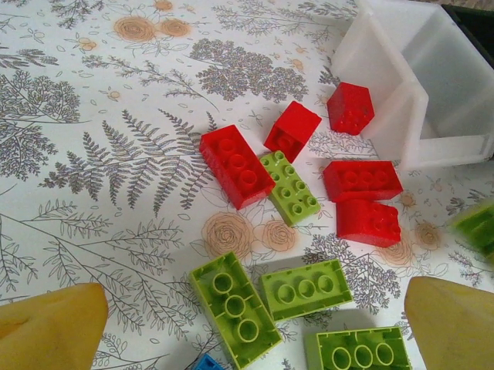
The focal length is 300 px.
Would pushing the lime green brick seen at (312, 288) away from the lime green lego seen at (235, 310) send it rightward in this image? Answer: Yes
Would the lime green lego seen at (235, 310) have to move rightward in the image to sit directly above or below the lime green brick seen at (312, 288)? Answer: Yes
